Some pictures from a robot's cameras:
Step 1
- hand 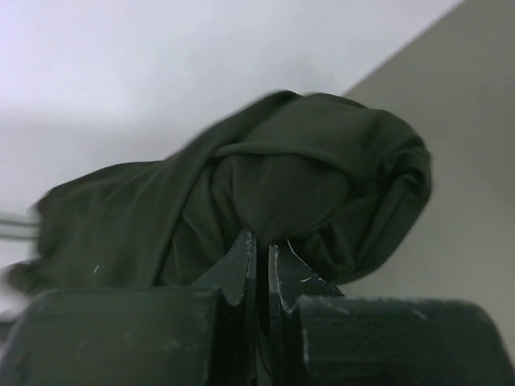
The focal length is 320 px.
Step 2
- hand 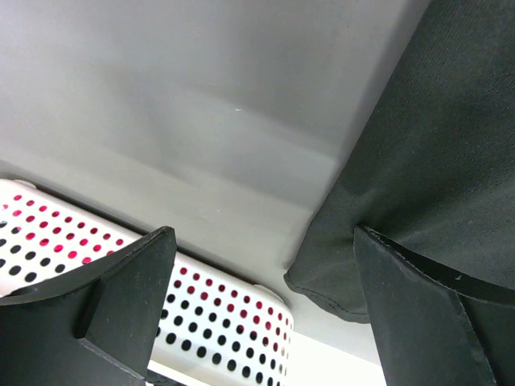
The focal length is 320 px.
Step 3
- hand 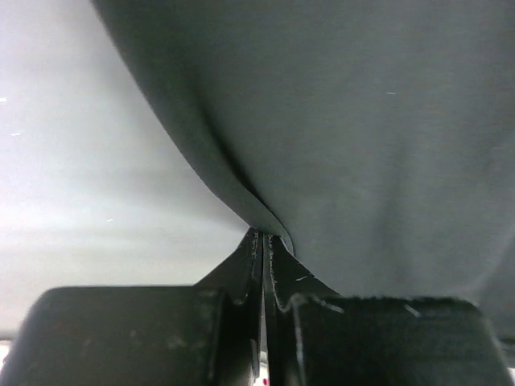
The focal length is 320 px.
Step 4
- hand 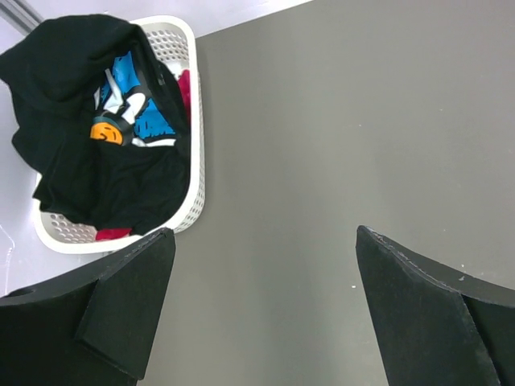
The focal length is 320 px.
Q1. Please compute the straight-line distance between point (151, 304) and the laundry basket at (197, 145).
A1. 30.2 centimeters

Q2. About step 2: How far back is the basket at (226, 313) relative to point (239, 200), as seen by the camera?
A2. 7.1 centimeters

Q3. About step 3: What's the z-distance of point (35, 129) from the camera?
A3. 11.5 centimeters

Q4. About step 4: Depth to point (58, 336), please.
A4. 6.7 centimeters

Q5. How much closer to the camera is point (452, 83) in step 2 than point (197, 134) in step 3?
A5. 3.9 centimeters

